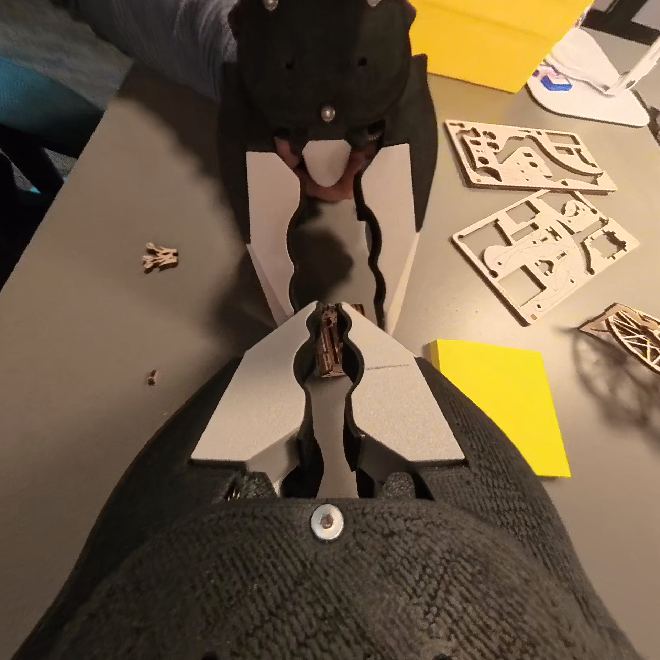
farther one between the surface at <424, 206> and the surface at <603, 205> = the surface at <603, 205>
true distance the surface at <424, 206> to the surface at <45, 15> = 2223 millimetres
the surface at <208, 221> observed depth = 195 millimetres
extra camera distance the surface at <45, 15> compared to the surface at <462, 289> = 1052 millimetres
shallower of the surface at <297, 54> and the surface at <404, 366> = the surface at <404, 366>
